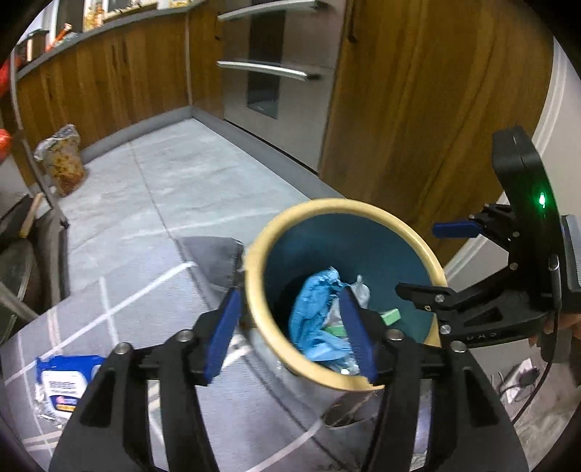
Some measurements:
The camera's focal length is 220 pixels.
From where the picture was taken, the spot at (x=242, y=51) is about 59 cm away.
From where the picture was taken, the spot at (x=303, y=376) is about 17 cm away.
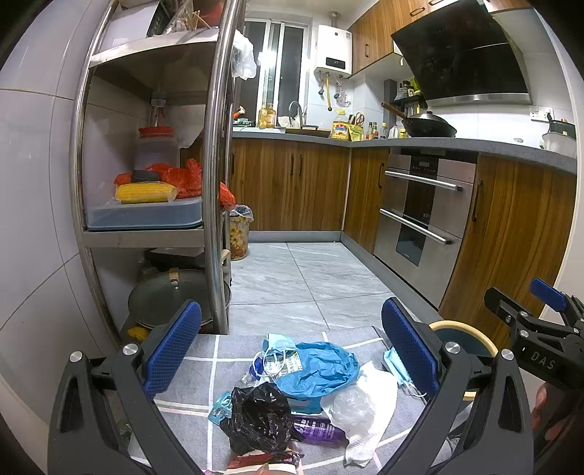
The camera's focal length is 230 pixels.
From where the picture was taken, the spot at (x=321, y=377) is about 33 cm away.
From where the picture was taken, the spot at (x=352, y=359) is about 36 cm away.
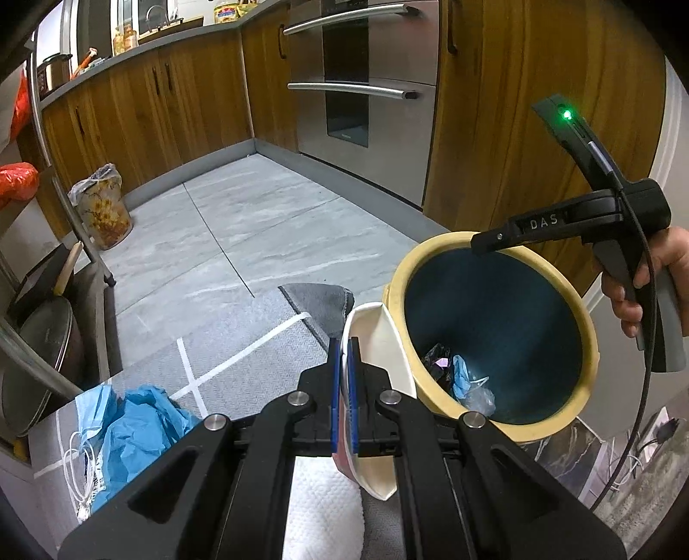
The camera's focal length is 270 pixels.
From where the picture was taken, the spot at (x=455, y=225) is about 58 cm away.
From where the picture was taken, the spot at (x=245, y=147) is about 126 cm away.
